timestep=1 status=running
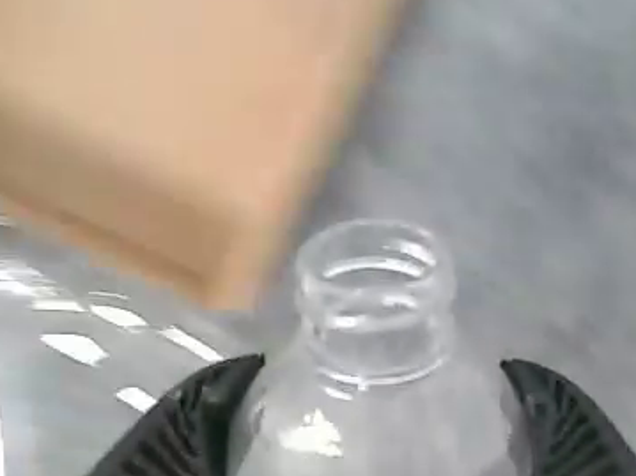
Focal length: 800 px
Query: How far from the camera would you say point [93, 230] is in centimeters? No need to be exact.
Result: 27 centimetres
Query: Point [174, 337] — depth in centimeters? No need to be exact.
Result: 27 centimetres
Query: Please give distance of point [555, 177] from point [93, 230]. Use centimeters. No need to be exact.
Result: 16 centimetres
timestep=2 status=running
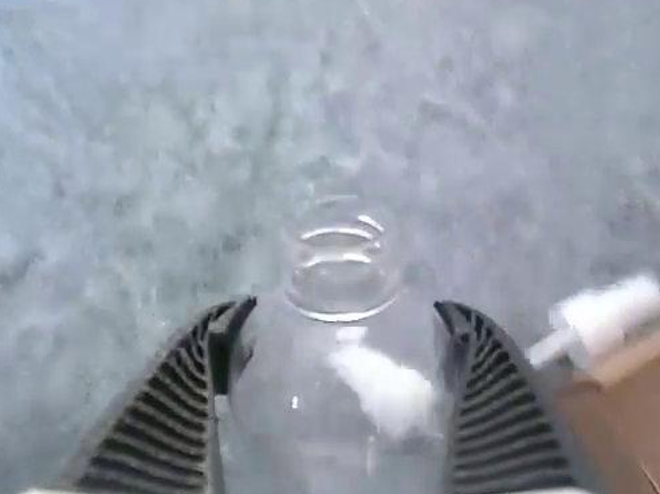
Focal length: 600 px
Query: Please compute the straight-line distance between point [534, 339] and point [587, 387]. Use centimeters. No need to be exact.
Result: 5 centimetres
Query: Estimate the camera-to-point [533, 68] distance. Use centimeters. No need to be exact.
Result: 29 centimetres
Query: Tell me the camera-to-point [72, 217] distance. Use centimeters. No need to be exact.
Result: 25 centimetres
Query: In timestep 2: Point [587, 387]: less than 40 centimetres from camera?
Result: yep
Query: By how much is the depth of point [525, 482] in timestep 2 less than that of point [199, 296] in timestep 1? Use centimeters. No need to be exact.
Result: 19 centimetres
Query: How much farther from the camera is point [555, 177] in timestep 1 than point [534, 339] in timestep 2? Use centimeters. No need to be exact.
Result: 5 centimetres
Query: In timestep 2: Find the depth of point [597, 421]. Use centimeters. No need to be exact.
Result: 18 centimetres
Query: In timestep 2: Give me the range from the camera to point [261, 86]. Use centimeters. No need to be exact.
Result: 28 centimetres
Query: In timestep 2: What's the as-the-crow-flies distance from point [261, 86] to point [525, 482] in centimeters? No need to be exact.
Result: 23 centimetres
